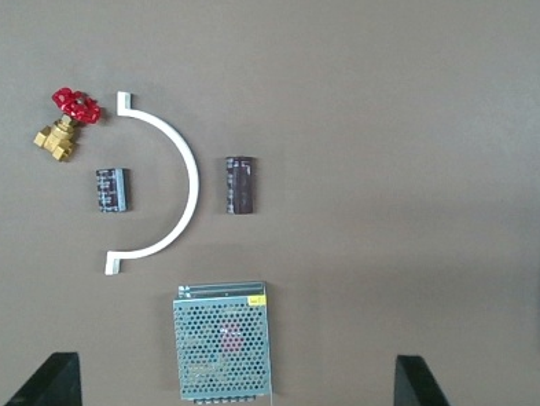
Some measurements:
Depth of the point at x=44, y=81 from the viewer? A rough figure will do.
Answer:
58 centimeters.
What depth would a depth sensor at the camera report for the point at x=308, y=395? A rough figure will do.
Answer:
62 centimeters.
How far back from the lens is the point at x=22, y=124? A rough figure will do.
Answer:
59 centimeters.
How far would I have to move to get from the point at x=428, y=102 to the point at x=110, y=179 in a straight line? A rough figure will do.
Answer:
36 centimeters.
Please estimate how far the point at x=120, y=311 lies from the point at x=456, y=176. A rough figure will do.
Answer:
41 centimeters.
